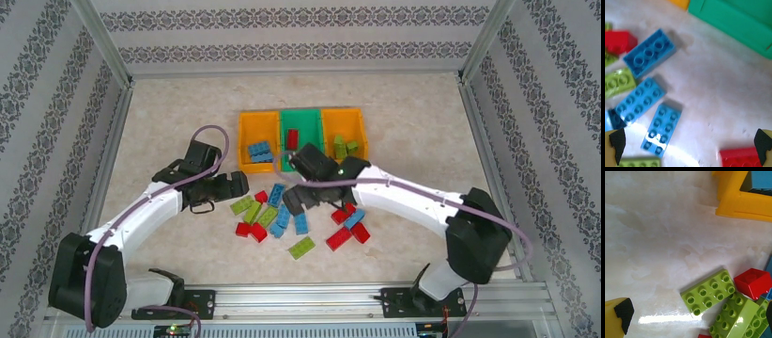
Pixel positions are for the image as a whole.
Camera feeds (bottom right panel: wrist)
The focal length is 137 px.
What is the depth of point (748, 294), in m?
0.159
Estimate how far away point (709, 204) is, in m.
0.164
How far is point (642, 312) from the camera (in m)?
0.151
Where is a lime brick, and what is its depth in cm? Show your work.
Position in the image: (708, 293)
Edge pixels: (686, 306), (731, 279)
Span in pixels = √((731 - 686)² + (306 - 279)²) = 52 px
True span ≈ 6.3 cm
Distance = focal length × true span / span in pixels = 137 × 6.3 / 52 = 16.6 cm
